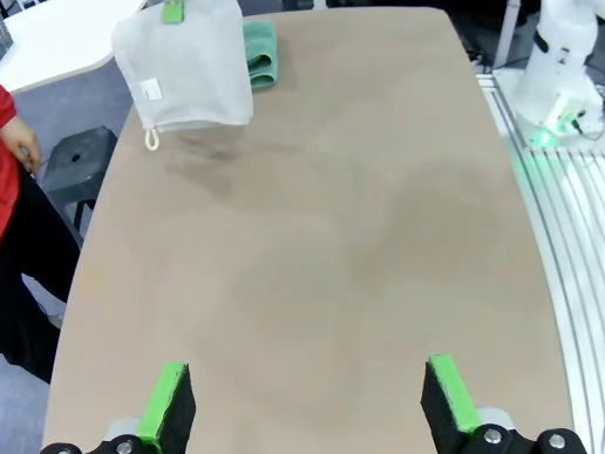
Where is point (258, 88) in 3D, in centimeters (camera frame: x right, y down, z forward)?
(-7.3, -23.0, 68.0)

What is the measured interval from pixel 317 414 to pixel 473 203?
32.2cm

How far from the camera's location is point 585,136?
2.324ft

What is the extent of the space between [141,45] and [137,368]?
0.388 meters

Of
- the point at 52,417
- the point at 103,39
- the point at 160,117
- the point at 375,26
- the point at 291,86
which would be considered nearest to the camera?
the point at 52,417

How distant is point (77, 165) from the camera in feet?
4.331

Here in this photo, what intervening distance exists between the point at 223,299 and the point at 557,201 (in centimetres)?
59.3

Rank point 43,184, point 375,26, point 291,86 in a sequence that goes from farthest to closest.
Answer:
point 43,184
point 375,26
point 291,86

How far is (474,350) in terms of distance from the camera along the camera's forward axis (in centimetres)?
41.2

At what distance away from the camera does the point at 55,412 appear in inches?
16.29

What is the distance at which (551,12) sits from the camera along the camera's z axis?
58.3 centimetres

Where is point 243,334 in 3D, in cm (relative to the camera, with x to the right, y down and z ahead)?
(-6.5, 11.7, 44.9)

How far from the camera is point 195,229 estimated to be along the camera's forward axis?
21.01 inches

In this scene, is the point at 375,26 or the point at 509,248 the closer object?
the point at 509,248

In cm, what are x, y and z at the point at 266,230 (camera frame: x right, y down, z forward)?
(-4.4, 0.4, 52.1)

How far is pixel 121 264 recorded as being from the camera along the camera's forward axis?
1.698 ft

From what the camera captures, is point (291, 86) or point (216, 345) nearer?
point (216, 345)

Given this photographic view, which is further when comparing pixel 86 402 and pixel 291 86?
pixel 291 86

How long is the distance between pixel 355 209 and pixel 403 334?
17.0 cm

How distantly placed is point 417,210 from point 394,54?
34.1 cm

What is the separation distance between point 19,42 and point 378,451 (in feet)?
4.541

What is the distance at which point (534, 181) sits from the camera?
0.694m

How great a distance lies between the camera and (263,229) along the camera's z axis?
0.523 meters
